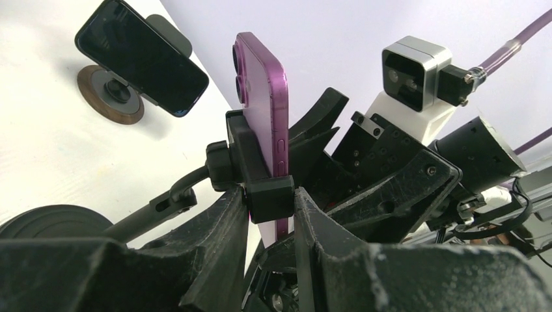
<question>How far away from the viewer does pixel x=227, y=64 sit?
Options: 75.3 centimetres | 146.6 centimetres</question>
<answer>75.3 centimetres</answer>
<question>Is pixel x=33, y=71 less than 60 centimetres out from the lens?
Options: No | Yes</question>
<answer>Yes</answer>
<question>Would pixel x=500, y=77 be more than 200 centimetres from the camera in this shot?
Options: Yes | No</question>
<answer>No</answer>
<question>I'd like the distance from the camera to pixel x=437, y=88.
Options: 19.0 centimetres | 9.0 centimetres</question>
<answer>19.0 centimetres</answer>
